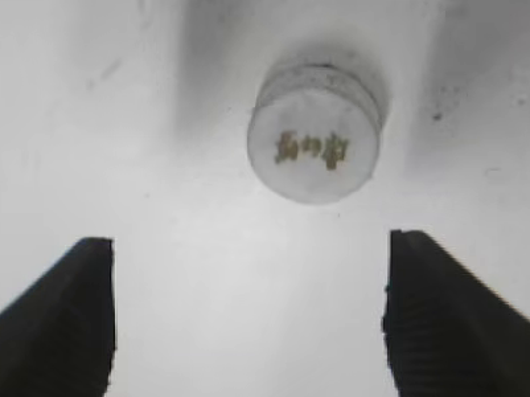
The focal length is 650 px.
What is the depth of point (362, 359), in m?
0.17
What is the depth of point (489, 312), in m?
0.09
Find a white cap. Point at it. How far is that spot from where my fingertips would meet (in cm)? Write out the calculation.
Where the fingertips would meet: at (252, 282), depth: about 12.1 cm
White cap: at (315, 130), depth: about 13.3 cm
Ahead = object depth - fingertip depth = 13.3 - 12.1 = 1.2 cm
Right of the fingertips: about 1.3 cm
Down from the fingertips: about -2.9 cm
Straight-line distance = sqrt(ahead^2 + right^2 + down^2) = sqrt(1.2^2 + 1.3^2 + (-2.9)^2) = 3.4 cm
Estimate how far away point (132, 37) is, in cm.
14.1
